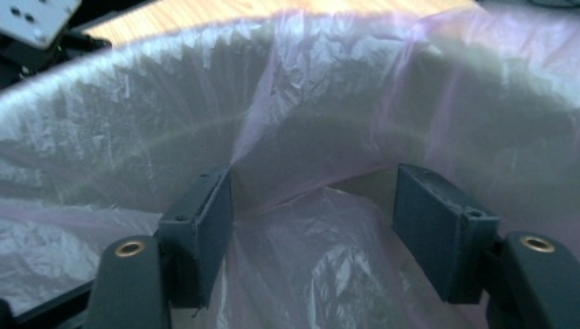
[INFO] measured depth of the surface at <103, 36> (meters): 0.371
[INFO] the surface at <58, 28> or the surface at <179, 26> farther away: surface at <179, 26>
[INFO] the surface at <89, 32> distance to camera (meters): 0.374
